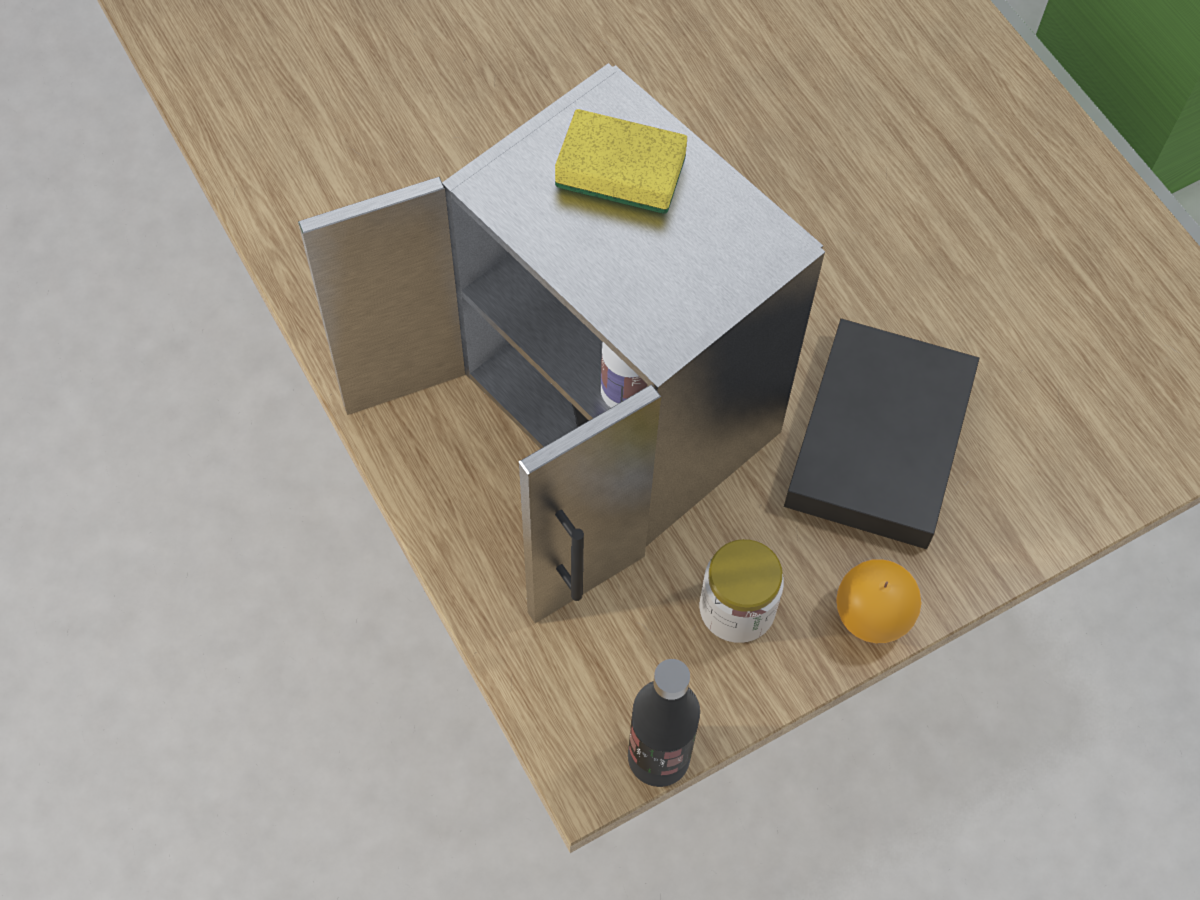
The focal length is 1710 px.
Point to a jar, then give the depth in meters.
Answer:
(741, 591), 1.606 meters

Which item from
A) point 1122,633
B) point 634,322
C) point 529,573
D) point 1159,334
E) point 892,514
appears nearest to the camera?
point 634,322

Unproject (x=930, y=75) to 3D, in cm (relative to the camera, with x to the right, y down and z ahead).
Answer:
(38.9, -44.0, 200.6)

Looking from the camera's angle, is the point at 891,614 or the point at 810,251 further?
the point at 891,614

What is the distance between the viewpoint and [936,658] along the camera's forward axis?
2665 millimetres

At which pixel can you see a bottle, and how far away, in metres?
[663,726], 1.477 metres

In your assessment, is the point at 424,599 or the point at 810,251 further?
the point at 424,599

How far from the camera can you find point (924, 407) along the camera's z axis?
176.1 cm

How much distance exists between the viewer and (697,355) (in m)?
1.436

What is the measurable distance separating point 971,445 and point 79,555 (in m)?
1.544

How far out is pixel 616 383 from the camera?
1.552 metres

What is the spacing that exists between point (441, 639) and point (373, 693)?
0.134 m

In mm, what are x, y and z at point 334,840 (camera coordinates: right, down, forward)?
(-392, 577, 2521)

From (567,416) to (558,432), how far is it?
0.069ft

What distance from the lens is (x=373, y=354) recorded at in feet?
5.587

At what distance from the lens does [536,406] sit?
178.5cm

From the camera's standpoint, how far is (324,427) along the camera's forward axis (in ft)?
9.284

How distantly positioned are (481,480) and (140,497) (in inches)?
46.69

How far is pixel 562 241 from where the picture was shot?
148.5 centimetres
